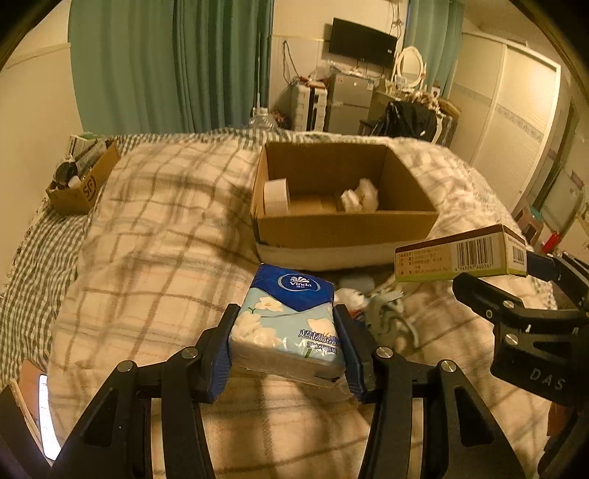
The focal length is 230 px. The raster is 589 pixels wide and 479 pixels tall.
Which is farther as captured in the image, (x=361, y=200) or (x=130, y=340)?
(x=361, y=200)

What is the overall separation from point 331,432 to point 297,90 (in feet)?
6.835

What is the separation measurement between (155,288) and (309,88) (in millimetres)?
1986

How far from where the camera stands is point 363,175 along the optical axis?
37.4 centimetres

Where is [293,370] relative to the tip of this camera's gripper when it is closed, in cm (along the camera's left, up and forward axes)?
(-0.4, -1.5, -4.4)

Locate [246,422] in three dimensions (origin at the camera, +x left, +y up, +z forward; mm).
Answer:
(25, -111, 116)

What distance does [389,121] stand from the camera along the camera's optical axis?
1241 millimetres

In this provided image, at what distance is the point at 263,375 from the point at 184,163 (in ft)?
1.170

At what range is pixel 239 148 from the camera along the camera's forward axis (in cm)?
44.3

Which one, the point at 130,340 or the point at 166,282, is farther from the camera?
the point at 166,282

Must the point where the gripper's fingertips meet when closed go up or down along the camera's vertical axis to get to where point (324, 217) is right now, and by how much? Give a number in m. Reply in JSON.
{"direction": "up", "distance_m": 0.068}

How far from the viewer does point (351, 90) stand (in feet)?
5.262

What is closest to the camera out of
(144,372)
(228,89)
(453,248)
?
(144,372)

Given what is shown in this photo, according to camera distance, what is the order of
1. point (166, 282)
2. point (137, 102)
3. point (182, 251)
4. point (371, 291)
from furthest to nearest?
point (137, 102)
point (371, 291)
point (182, 251)
point (166, 282)

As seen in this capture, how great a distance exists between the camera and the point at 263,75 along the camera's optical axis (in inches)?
68.45

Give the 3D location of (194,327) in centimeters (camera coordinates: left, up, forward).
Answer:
(7.3, -6.1, 16.5)

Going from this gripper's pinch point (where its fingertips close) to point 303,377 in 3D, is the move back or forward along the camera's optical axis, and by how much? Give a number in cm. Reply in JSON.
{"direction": "back", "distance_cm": 4.2}

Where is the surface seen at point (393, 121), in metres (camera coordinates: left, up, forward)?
(-0.732, 0.880, 1.220)

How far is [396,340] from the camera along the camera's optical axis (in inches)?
8.06

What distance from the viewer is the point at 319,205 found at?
38.5 centimetres

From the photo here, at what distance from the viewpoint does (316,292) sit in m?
0.120

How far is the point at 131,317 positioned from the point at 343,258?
23.1 centimetres

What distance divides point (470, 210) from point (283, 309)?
443mm

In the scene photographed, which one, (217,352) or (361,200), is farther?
(361,200)

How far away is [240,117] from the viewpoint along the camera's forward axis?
6.678ft

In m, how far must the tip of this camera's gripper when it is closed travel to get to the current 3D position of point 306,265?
0.139

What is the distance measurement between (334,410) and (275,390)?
5.2 cm
